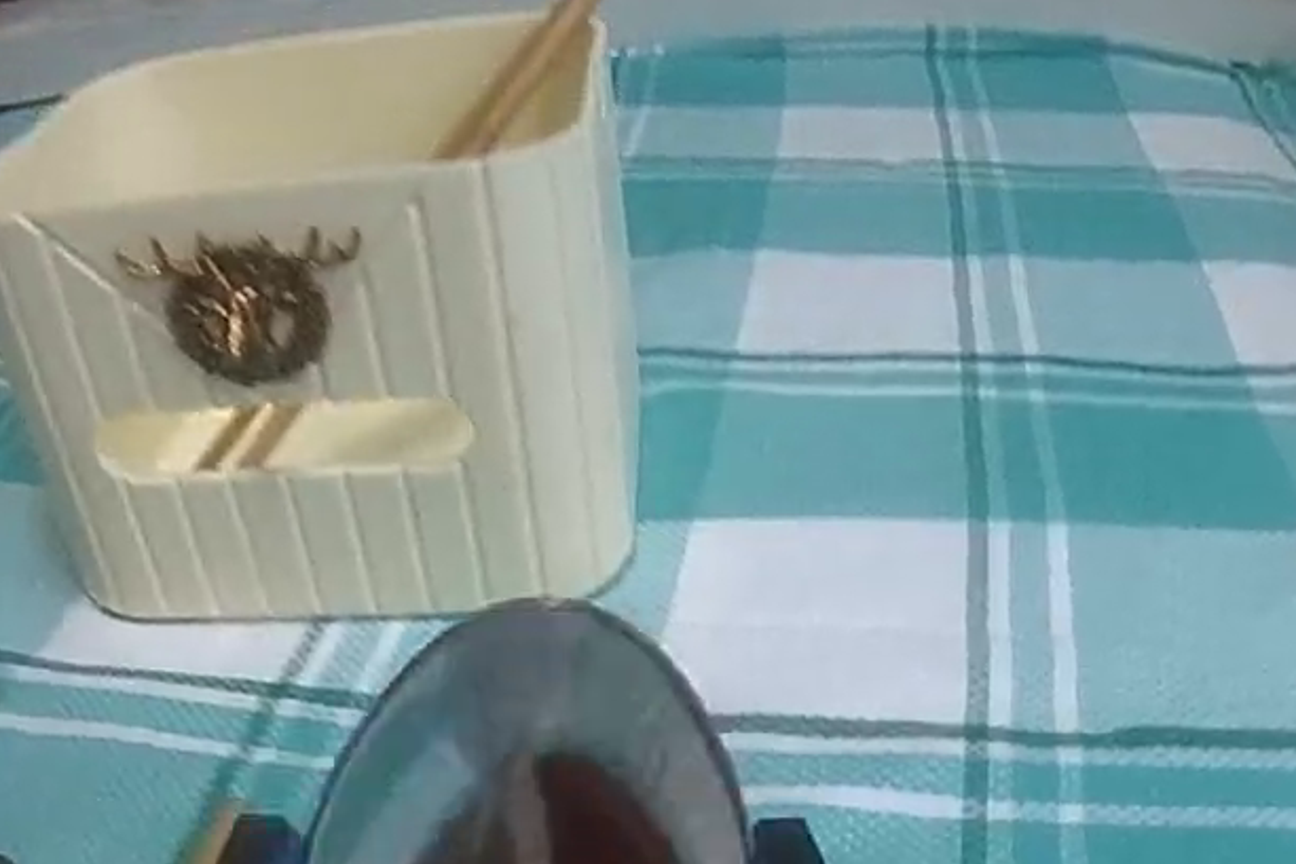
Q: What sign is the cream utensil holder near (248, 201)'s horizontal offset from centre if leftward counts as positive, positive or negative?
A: Positive.
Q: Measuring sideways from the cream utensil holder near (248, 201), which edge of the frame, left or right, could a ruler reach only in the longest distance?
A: Right.
